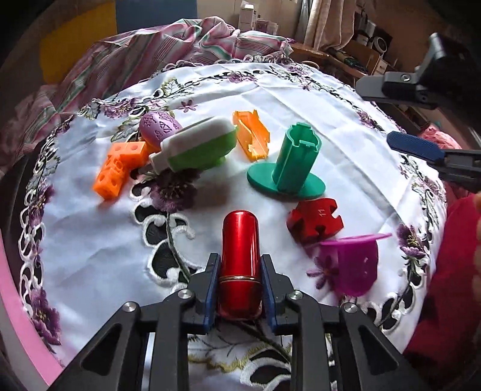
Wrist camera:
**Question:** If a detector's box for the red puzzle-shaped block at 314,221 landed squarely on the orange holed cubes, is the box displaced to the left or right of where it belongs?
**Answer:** Left.

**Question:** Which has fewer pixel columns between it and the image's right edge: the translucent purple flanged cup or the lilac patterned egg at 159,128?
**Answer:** The translucent purple flanged cup.

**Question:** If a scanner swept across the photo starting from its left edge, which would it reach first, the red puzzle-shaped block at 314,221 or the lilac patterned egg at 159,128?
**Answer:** The lilac patterned egg.

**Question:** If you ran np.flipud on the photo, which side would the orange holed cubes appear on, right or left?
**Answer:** Left.

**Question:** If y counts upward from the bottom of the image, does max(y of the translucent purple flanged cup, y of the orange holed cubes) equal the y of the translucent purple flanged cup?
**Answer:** No.

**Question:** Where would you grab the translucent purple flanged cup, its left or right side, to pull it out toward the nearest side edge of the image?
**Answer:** Right.

